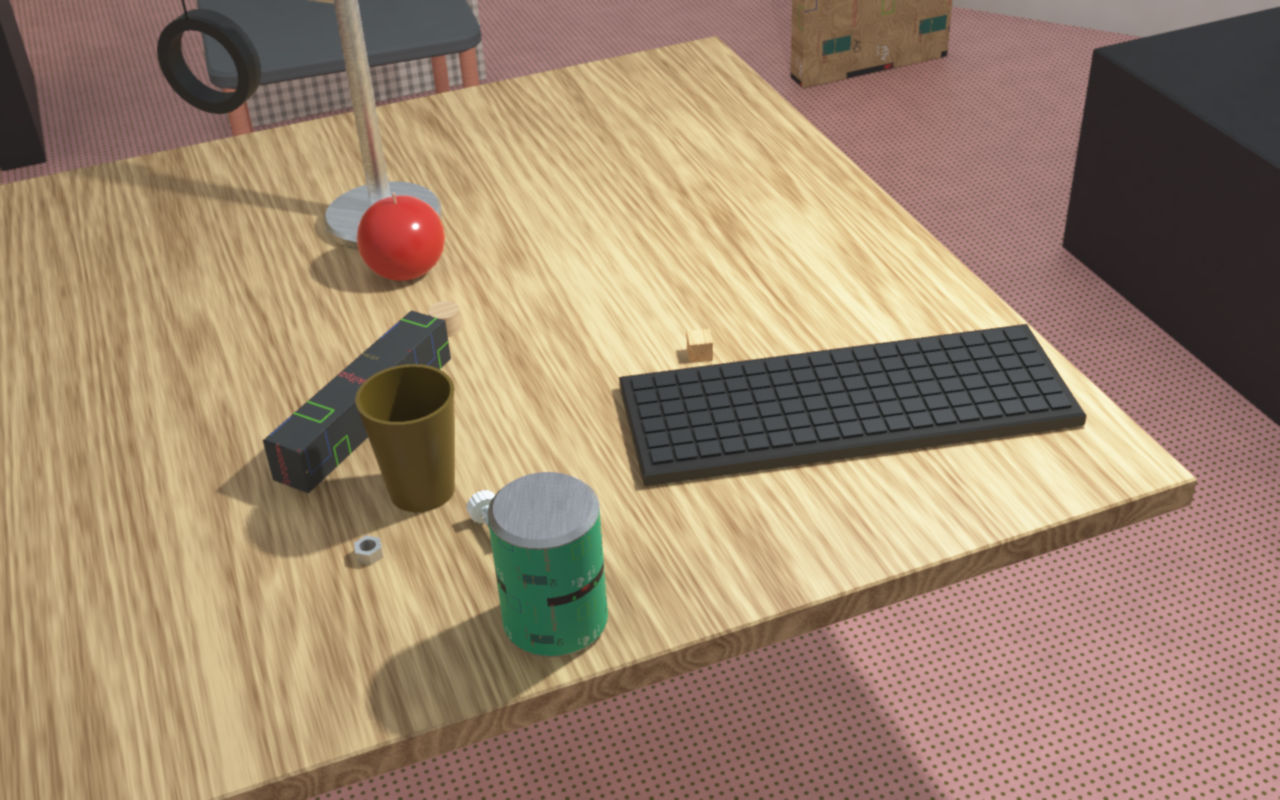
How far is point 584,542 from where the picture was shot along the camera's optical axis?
946 millimetres

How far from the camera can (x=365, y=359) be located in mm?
1212

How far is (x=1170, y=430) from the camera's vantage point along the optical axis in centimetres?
221.3

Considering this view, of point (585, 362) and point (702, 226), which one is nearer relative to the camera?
point (585, 362)

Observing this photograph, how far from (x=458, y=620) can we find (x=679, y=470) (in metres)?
0.212

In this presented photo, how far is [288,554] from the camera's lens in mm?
1093

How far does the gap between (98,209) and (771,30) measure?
2.191 metres

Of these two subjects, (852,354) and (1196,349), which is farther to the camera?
(1196,349)

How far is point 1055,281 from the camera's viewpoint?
8.339 ft

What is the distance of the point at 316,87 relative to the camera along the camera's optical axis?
10.269 feet

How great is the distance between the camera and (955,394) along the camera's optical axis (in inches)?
46.58

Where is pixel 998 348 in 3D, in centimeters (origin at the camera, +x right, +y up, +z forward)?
(30.2, 4.3, 123.0)

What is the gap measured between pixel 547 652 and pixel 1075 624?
112.2 cm

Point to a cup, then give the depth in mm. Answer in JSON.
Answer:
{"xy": [413, 444], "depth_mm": 1072}

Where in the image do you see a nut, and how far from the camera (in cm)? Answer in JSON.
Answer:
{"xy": [370, 554], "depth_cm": 107.4}

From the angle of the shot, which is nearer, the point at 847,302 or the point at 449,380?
the point at 449,380

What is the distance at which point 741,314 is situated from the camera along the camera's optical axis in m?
1.315

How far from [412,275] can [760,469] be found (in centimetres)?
41.2

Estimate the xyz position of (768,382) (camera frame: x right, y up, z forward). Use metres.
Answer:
(0.106, 0.014, 1.206)
